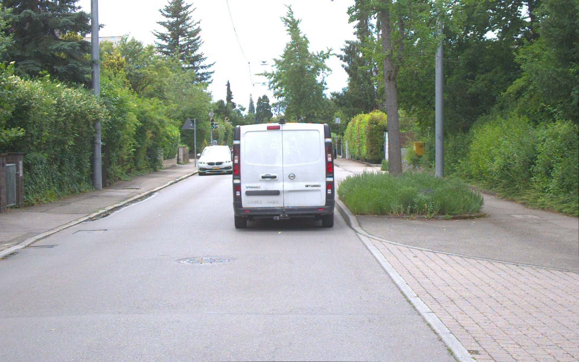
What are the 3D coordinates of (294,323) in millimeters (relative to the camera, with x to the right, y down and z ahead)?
(63, 1295, 9198)

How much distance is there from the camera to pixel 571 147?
78.0 ft

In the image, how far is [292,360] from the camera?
303 inches

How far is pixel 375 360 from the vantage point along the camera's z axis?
25.3 feet

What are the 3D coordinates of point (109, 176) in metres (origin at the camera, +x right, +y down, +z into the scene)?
(-5.99, -0.04, 34.76)

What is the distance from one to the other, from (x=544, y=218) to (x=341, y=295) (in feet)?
34.3

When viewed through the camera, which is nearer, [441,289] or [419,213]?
[441,289]

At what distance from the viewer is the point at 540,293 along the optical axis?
11.6 metres

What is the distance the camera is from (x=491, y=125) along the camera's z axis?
115ft

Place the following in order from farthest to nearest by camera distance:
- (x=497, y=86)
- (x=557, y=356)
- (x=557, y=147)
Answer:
(x=497, y=86) > (x=557, y=147) > (x=557, y=356)

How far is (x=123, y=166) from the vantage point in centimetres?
3910

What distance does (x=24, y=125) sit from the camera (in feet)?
83.9

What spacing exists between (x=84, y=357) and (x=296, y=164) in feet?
34.1

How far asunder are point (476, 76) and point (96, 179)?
47.0ft

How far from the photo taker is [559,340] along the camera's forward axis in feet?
28.7

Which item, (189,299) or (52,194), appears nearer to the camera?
(189,299)

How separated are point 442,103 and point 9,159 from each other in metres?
22.2

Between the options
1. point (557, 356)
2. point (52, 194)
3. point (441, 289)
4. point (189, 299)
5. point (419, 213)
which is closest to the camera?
point (557, 356)

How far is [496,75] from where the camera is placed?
37.1 metres

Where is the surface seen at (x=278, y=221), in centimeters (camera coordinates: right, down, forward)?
(-15, 76, 1788)

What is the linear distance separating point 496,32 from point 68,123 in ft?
53.6

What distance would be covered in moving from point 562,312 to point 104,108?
930 inches

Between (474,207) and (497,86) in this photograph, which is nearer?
(474,207)
